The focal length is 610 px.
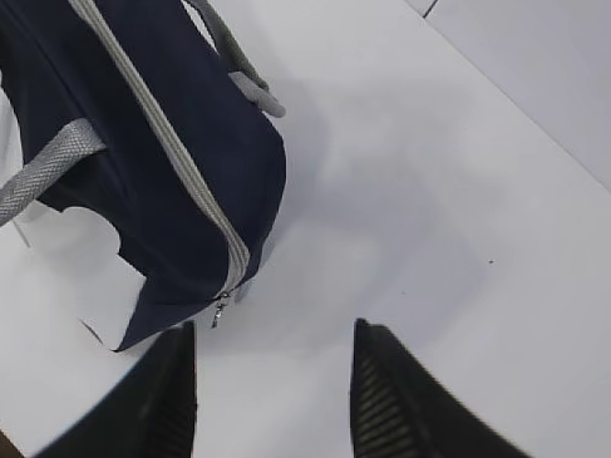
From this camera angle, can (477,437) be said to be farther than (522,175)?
No

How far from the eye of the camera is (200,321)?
497 millimetres

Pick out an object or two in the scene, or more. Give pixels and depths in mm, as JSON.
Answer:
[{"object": "navy lunch bag", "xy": [144, 132], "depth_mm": 331}, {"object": "white table", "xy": [464, 207], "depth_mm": 625}]

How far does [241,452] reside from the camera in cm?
46.7

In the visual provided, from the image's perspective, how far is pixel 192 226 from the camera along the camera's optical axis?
1.107 feet

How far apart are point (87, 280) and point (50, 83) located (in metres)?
0.15

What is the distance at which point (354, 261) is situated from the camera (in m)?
0.56

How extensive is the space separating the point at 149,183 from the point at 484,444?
268 millimetres

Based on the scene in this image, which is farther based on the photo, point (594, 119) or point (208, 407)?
point (594, 119)

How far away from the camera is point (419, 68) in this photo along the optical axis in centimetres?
68.0

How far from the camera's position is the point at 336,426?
497mm

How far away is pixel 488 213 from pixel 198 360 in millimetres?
329

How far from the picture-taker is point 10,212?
0.32 meters

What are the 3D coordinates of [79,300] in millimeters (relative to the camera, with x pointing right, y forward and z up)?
(-161, 434, -51)

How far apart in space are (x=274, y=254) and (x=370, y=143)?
163 millimetres

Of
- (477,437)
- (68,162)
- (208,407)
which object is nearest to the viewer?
(477,437)

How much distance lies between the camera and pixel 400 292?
0.56m

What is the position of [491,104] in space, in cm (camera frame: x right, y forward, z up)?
(20.3, 69.0, 13.6)
